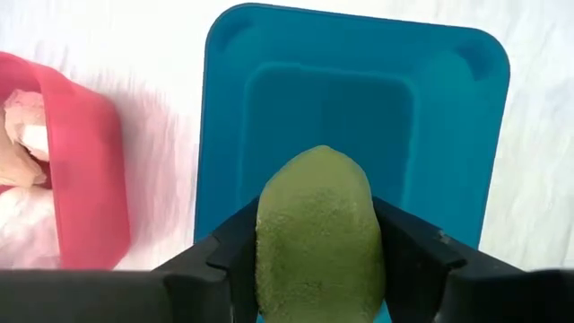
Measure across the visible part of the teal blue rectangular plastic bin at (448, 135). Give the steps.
Real size ≈ 12.3 cm
Opposite edges: (202, 121), (498, 138)
Size in the image = √((498 − 202)² + (138 − 121)²) = 296 px
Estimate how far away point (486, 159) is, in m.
0.123
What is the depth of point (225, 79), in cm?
13.7
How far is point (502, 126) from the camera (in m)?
0.190
